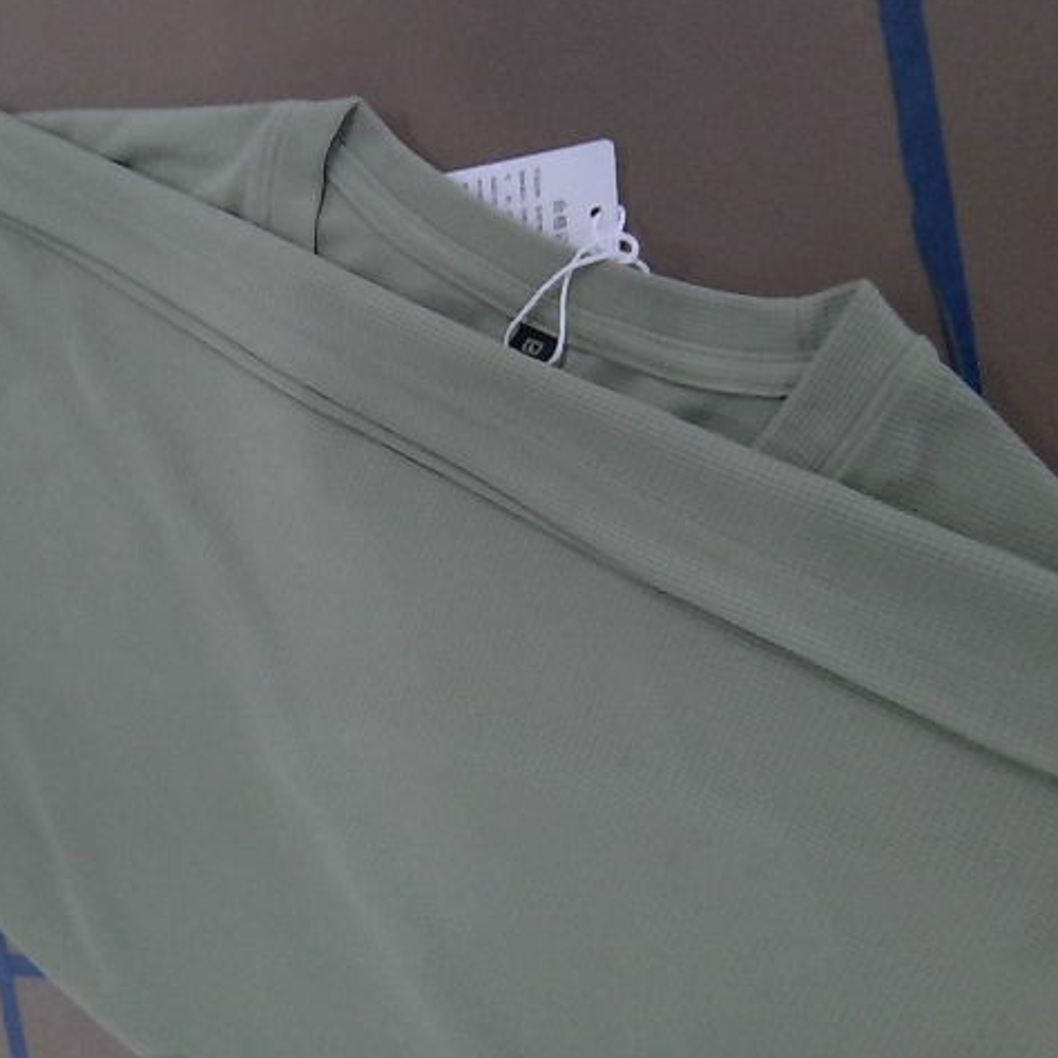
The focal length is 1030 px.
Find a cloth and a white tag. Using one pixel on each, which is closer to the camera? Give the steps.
Cloth: pixel (364, 679), depth: about 34.6 cm
White tag: pixel (547, 188), depth: about 30.5 cm
Compare the depths: 30.5 < 34.6
Answer: white tag
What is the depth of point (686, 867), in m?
0.31
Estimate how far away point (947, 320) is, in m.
0.27
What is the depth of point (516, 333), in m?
0.31
